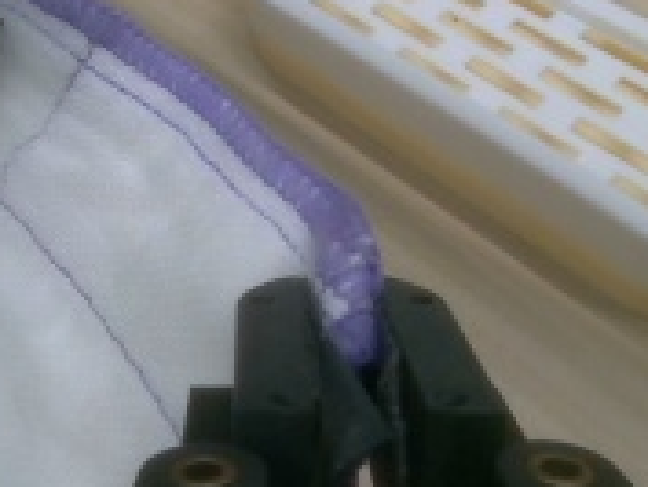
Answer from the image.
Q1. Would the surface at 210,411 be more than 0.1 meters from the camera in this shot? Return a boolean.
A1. False

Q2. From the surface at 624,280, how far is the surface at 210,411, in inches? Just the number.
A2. 4.9

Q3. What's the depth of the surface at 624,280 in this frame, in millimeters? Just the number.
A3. 176

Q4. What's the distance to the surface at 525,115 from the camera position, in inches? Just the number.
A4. 7.8

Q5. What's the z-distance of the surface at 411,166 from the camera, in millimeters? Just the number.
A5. 205

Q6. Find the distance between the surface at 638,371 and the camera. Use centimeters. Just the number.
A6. 17.5

